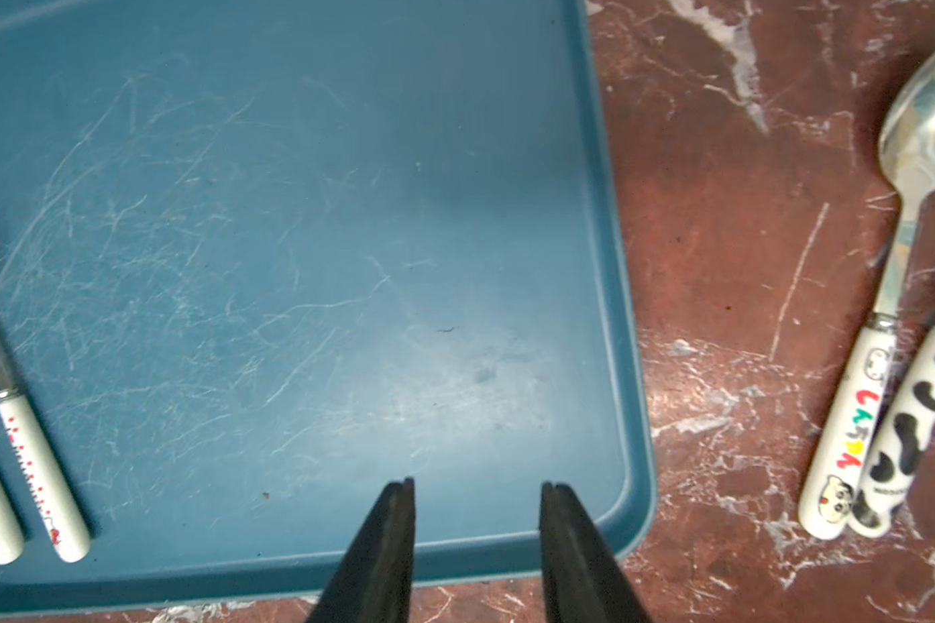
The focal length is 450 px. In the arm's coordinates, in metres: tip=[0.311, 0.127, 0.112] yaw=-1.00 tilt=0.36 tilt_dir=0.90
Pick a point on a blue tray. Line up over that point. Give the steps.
Blue tray: pixel (263, 123)
Spot straight below the gripper: (505, 352)
Gap right in the picture ~ -0.100 m
Gap up in the picture ~ 0.087 m
Picture right, in the arm's axes = (cos(yaw), sin(yaw)) = (cos(-1.00), sin(-1.00)) = (0.540, -0.841)
Picture up, in the arm's axes = (-sin(yaw), cos(yaw)) = (0.841, 0.540)
Move = gap right * picture right + gap up * picture up = -0.100 * (0.540, -0.841) + 0.087 * (0.841, 0.540) = (0.019, 0.131) m
Goal = tip + move = (0.311, 0.127) + (0.019, 0.131) = (0.330, 0.258) m
Length of the move = sqrt(0.019**2 + 0.131**2) = 0.132 m
Lined up to begin with (within 0.02 m)? 0.132 >= 0.02, so no
